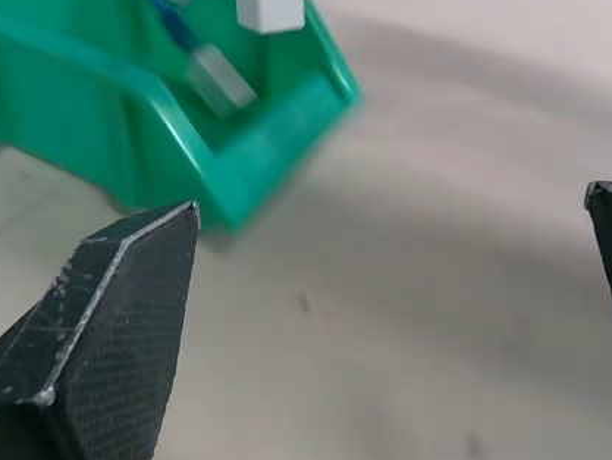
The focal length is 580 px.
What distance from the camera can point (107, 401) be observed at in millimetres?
67

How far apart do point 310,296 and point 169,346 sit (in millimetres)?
161

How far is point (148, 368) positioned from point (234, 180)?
16.4cm

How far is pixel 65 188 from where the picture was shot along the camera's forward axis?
0.953 feet

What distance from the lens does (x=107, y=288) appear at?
0.222 ft

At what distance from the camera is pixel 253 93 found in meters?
0.313

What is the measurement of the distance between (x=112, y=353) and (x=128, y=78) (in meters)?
0.166

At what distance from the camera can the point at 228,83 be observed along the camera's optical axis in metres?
0.301

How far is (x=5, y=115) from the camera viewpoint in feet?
0.895

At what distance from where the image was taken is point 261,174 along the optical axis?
251 millimetres

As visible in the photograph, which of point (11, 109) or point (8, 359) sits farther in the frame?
point (11, 109)

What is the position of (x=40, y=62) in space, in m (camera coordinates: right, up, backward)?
(-0.108, 0.068, -0.236)

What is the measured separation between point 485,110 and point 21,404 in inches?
13.80

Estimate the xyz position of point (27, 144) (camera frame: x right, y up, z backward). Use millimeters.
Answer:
(-132, 41, -279)

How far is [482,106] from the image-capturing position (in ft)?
1.203

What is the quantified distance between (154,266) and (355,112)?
28.9cm

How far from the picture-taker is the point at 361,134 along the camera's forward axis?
33.9cm

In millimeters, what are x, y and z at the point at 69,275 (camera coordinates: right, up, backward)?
(-28, -5, -70)

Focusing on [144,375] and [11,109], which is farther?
[11,109]
